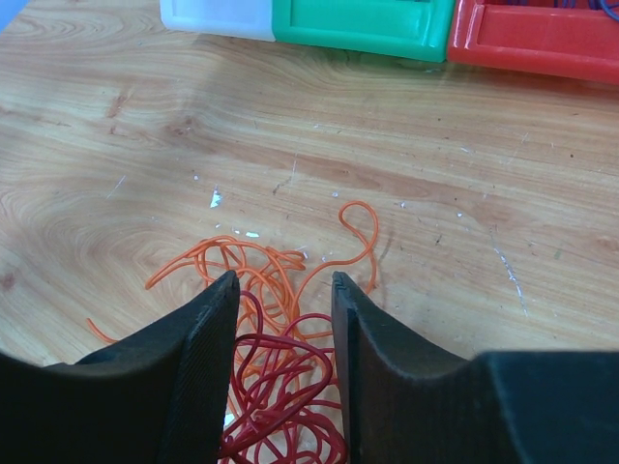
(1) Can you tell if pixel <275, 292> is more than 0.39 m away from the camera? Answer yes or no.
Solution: No
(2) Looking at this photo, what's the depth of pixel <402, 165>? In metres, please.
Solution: 0.235 m.
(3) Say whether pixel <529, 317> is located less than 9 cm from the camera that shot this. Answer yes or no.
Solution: No
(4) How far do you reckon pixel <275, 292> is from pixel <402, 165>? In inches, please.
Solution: That's roughly 3.9 in.
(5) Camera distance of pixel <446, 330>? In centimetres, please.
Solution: Estimated at 18.7 cm.
